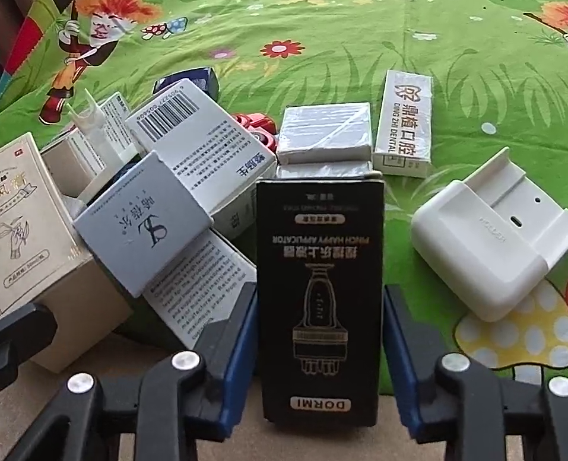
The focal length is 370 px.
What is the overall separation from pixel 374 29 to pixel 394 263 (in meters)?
0.230

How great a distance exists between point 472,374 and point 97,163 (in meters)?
0.221

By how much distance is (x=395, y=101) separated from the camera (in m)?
0.201

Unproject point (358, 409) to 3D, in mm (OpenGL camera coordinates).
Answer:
(22, -59, -107)

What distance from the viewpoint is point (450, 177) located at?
186 mm

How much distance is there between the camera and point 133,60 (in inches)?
13.65

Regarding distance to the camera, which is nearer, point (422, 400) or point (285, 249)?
point (422, 400)

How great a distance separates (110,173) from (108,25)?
1.100 feet

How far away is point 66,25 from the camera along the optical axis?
35.1 cm

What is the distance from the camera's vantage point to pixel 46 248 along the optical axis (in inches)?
4.61

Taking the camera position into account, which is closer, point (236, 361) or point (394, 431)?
point (236, 361)

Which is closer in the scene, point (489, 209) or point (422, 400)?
point (422, 400)

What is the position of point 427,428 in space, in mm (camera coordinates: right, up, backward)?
(29, -43, -65)

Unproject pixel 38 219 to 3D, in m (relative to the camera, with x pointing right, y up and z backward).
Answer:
(-0.099, 0.002, -0.123)

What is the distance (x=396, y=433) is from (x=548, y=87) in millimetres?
258

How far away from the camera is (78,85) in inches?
12.76

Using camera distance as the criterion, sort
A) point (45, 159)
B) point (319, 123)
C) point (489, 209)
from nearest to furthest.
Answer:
point (489, 209)
point (319, 123)
point (45, 159)

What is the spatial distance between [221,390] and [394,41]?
294 millimetres

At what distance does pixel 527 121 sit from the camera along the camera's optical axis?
0.637 feet

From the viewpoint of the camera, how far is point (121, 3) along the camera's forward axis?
40.6 centimetres

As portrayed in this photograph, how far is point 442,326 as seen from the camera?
0.481ft

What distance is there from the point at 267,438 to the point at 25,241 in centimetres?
11.6

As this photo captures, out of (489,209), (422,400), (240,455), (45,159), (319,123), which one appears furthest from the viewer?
(45,159)
